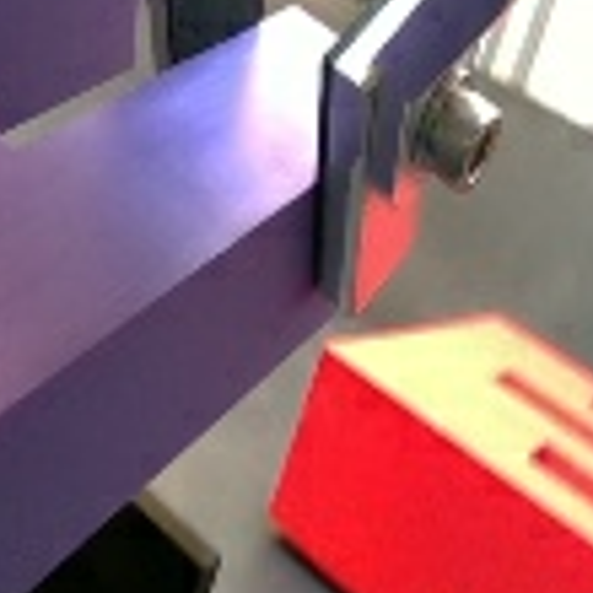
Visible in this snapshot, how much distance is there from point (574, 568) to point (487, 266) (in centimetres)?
32.5

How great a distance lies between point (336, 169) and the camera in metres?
0.121

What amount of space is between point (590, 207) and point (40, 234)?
470mm

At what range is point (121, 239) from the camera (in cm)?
10.9

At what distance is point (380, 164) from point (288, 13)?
0.043 m

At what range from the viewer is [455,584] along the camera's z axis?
0.250 m

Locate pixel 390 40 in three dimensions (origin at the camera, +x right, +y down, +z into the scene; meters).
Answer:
(0.012, -0.024, 0.112)

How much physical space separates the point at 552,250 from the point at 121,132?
1.472 feet

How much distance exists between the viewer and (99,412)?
104 mm

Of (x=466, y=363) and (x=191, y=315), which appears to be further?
(x=466, y=363)

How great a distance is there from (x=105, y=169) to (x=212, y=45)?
4.0 cm

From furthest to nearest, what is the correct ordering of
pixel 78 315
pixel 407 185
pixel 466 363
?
1. pixel 466 363
2. pixel 407 185
3. pixel 78 315

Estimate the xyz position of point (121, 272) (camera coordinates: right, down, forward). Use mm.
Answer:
(-22, -2, 106)

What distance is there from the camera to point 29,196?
0.110 metres

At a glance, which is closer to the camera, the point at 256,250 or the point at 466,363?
the point at 256,250

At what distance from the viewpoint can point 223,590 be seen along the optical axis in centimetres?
24.3

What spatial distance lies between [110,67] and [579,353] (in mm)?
409

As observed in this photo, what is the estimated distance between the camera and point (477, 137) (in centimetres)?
12.0

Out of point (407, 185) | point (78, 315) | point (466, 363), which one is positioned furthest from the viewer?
point (466, 363)

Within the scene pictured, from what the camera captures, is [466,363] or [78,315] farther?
[466,363]

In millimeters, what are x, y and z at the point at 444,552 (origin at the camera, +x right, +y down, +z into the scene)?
(44, 57, 251)

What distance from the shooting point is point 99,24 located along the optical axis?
0.173 m

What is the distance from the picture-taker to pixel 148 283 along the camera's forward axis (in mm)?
106
